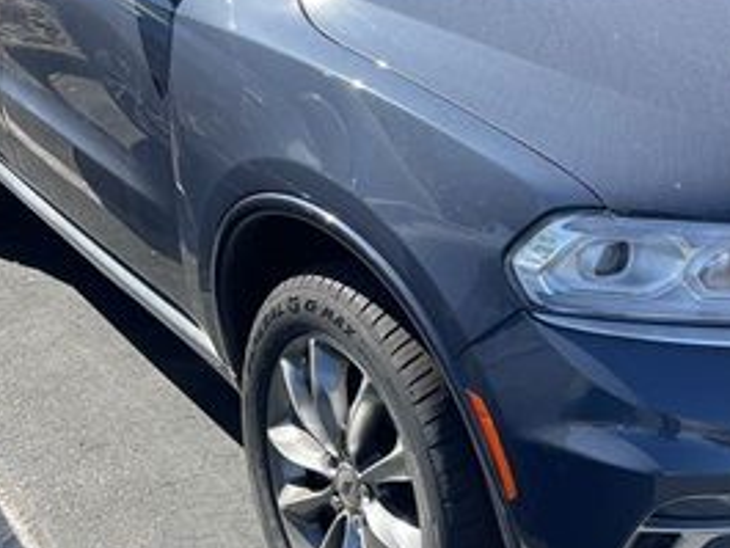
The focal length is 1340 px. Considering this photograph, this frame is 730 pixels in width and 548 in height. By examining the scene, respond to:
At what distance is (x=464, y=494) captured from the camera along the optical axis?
2.21 m

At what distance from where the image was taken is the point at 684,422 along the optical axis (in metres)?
1.91

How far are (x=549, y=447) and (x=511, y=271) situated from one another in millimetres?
272

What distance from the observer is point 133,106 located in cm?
309

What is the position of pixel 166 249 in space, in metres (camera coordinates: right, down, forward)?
(-0.44, -0.06, 3.11)

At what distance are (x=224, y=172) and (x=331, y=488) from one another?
0.66 meters

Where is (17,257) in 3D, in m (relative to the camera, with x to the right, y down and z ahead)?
(-1.19, -0.06, 4.85)

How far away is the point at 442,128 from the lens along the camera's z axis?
2.17m

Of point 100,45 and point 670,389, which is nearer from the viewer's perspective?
point 670,389

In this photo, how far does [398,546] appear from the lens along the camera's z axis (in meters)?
2.47

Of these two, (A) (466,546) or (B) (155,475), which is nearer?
(A) (466,546)

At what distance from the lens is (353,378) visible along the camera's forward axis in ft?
8.38

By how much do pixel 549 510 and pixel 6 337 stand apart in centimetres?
260

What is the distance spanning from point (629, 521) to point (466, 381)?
334 millimetres

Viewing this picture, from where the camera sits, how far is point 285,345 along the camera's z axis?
8.70 ft

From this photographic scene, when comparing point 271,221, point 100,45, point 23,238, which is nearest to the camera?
point 271,221

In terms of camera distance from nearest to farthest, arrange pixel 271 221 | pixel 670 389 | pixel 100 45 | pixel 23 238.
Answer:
pixel 670 389 < pixel 271 221 < pixel 100 45 < pixel 23 238

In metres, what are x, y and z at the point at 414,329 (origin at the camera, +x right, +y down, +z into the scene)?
(0.09, 0.09, 2.27)

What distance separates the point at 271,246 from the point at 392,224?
579 mm

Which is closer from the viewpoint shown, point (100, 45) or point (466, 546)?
point (466, 546)

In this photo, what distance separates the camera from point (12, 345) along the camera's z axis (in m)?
4.20

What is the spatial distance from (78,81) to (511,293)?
1.71 m

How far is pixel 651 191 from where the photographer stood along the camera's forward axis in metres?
1.98
